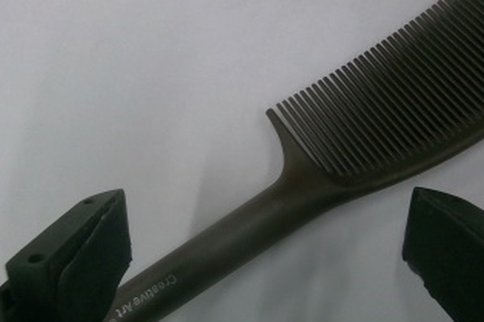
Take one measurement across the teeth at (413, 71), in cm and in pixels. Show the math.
Actual size ≈ 4.6 cm
Opposite edges: (391, 36), (455, 135)
Apparent size = √((455 - 391)² + (135 - 36)²) = 118 px
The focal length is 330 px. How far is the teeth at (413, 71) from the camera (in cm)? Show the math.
Depth = focal length × actual size / apparent size = 330 × 4.6 / 118 = 12.9 cm
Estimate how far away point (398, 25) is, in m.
0.136
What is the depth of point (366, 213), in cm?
12.9
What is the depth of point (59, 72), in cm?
16.1
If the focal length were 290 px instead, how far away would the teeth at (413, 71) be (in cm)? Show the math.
Depth = focal length × actual size / apparent size = 290 × 4.6 / 118 = 11.3 cm
